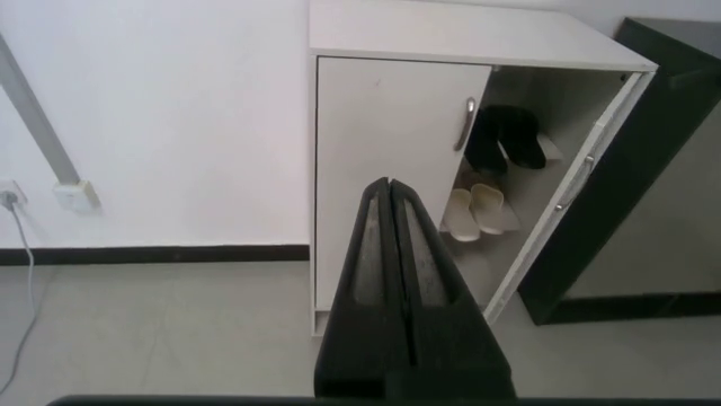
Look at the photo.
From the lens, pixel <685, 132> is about 59.1 centimetres away.
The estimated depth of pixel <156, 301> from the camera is 93.4 centimetres.
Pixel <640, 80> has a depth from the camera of 50.7 centimetres.
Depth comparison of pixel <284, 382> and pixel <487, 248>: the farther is pixel <487, 248>.
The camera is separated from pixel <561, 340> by 96.8 centimetres.
